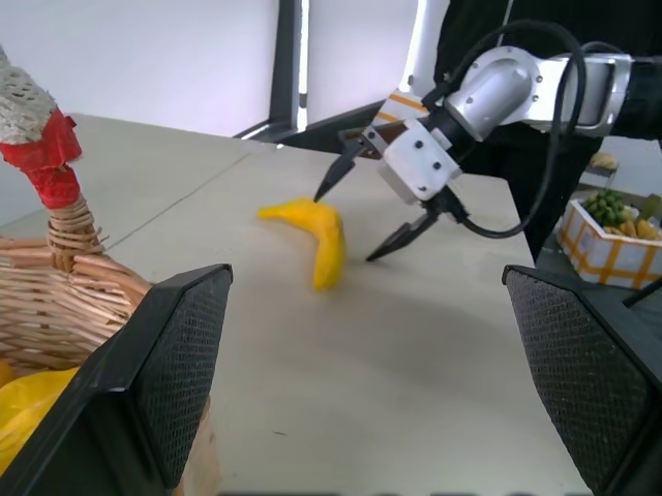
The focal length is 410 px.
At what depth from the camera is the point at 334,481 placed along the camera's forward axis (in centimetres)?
20.7

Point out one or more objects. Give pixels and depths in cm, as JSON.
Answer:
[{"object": "banana", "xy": [322, 239], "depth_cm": 36.6}]

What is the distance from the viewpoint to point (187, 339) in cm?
7.6

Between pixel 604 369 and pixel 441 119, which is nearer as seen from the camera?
pixel 604 369

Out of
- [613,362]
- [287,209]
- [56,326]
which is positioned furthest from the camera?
[287,209]

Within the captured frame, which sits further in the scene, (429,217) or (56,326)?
(429,217)

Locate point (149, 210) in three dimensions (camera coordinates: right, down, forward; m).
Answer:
(-0.203, -0.045, 0.454)

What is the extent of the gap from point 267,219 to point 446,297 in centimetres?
21.1

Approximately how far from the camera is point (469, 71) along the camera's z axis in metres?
0.335

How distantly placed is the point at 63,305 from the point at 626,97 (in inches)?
15.23

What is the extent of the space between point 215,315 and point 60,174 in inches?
4.32

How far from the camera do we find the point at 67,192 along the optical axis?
6.31 inches

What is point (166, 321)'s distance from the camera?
68 mm

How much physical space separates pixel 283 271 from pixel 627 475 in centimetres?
32.0

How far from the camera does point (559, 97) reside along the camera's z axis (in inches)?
11.76

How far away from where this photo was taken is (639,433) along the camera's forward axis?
5.9 centimetres

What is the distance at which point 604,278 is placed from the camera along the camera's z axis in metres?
1.712

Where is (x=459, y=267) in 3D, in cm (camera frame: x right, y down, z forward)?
(12.4, 1.6, 39.4)
